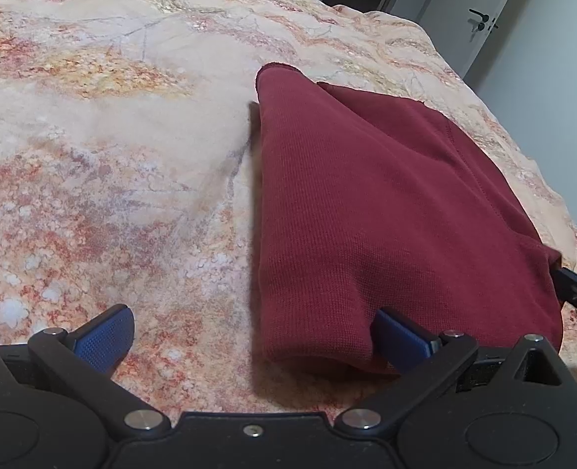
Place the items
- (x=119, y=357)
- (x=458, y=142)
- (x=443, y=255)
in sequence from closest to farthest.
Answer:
1. (x=119, y=357)
2. (x=443, y=255)
3. (x=458, y=142)

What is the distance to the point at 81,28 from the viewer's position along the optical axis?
30.9 centimetres

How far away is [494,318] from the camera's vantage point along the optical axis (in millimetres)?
170

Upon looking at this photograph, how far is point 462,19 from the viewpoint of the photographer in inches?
78.38

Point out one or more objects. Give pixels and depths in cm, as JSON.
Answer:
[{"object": "dark red knit garment", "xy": [373, 199], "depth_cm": 18.0}, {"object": "floral bedspread", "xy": [51, 129], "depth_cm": 18.1}]

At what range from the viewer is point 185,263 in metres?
0.168

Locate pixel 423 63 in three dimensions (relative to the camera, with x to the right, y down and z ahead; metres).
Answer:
(0.373, -0.452, 0.880)

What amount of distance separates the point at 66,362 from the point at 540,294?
0.270m

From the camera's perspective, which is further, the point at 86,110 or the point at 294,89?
the point at 294,89

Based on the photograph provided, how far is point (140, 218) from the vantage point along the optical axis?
17.2 centimetres

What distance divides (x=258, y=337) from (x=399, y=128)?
21.3 cm

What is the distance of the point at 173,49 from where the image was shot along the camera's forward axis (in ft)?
1.139

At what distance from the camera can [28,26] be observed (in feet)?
0.865

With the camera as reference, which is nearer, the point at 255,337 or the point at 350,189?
the point at 255,337

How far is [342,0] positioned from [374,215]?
4.427 metres

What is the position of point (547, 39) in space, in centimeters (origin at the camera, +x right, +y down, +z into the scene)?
(165.2, -117.0, 164.8)

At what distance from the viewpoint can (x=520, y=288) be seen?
0.661ft

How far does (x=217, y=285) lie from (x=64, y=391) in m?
0.102
